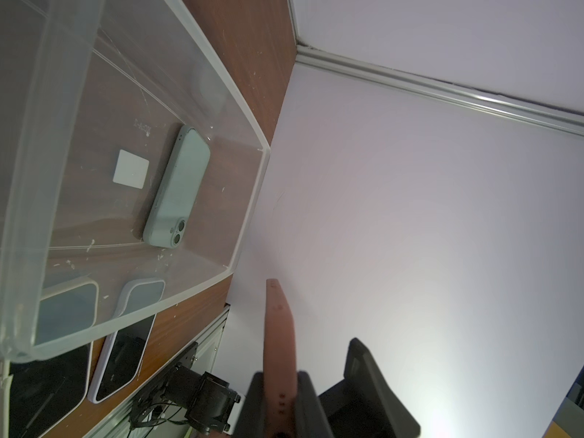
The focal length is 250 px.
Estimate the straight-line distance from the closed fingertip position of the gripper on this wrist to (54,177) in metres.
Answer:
0.12

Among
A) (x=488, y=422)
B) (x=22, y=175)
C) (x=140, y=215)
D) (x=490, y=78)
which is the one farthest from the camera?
(x=488, y=422)

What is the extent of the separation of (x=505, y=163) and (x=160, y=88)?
76.3cm

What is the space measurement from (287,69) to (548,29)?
0.49 m

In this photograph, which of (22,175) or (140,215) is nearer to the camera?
(22,175)

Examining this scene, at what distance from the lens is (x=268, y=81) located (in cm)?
57.6

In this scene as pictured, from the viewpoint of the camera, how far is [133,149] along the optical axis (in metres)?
0.25

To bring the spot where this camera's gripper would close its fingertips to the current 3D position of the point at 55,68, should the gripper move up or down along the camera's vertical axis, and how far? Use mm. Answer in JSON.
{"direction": "up", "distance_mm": 111}

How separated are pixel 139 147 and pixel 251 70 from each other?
30.3cm

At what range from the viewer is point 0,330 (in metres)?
0.10

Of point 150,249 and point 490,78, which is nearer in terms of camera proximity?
point 150,249

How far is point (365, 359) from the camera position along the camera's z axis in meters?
0.18

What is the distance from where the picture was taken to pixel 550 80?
1.766 feet

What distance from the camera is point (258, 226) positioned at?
0.74m

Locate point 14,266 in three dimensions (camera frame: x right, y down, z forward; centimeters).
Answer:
(-11.9, 1.9, 9.5)

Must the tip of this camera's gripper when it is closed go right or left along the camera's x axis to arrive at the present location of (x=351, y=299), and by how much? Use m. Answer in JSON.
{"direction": "right", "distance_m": 0.172}

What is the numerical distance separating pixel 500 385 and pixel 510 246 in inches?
13.19

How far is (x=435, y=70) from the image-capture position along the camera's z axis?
0.62m

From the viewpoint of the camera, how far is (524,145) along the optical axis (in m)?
0.64

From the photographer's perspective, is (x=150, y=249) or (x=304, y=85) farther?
(x=304, y=85)

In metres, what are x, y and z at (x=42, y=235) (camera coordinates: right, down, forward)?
(-0.110, 0.007, 0.099)

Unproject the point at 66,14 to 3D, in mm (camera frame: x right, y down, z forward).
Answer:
(-87, -73, 92)

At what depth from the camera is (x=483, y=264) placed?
65.6cm

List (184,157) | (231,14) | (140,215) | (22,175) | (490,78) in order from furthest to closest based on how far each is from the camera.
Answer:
(490,78), (231,14), (184,157), (140,215), (22,175)

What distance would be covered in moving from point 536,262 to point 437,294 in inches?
9.07

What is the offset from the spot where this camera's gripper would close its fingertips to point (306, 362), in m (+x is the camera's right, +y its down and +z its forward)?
(0.047, 0.347, 0.626)

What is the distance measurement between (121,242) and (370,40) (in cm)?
64.4
